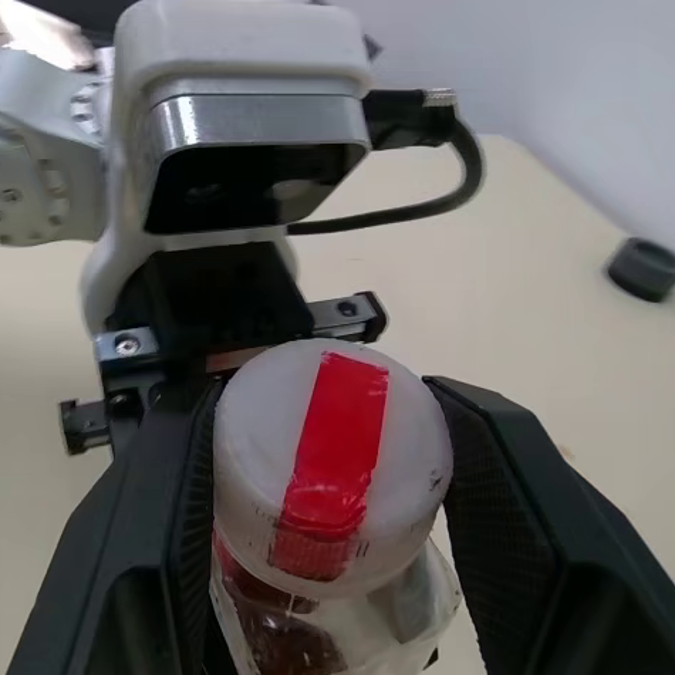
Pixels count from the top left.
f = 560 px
What's the camera depth reading for the white cap? Measure in inches.

3.1 in

narrower than 0.8 in, the white cap?

No

